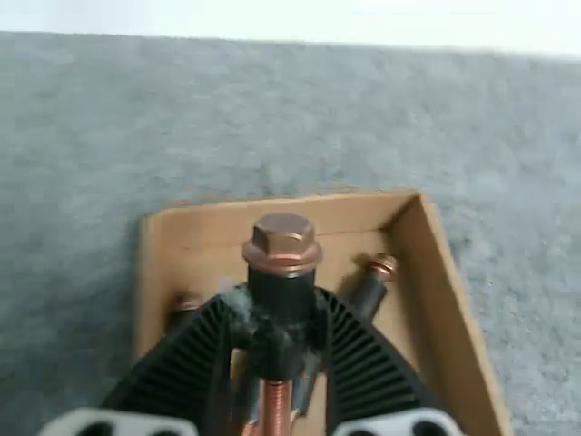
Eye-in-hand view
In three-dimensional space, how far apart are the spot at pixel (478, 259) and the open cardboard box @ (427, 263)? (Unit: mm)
It comes to 54 millimetres.

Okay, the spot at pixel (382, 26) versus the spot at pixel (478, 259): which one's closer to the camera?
That would be the spot at pixel (478, 259).

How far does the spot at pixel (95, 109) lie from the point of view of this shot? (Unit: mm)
300 millimetres from the camera.

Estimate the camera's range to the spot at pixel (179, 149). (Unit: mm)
The depth is 288 millimetres.

